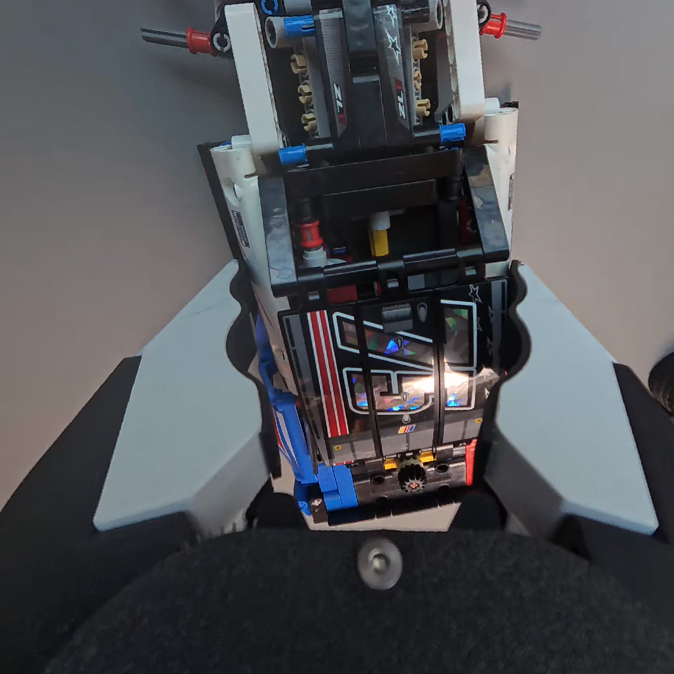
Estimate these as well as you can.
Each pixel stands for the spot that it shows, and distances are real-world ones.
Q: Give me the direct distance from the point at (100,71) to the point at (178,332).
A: 11.2 cm
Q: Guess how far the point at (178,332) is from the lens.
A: 10.0 cm
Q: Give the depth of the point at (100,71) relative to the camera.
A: 13.9 cm
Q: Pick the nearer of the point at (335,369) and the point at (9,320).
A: the point at (335,369)
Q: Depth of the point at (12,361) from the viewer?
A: 21.0 cm
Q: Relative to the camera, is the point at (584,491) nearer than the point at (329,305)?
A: yes
